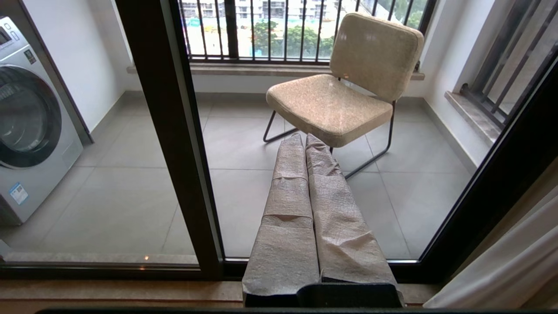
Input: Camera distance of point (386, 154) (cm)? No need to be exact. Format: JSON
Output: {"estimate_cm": 184}
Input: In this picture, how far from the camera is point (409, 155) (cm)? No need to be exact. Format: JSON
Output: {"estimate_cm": 183}
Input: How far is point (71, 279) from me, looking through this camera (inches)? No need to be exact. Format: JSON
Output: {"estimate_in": 49}
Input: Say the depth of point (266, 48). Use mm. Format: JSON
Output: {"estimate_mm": 2147}
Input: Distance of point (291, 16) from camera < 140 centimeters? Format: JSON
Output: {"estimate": false}
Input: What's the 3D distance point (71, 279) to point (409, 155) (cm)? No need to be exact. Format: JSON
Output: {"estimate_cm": 193}
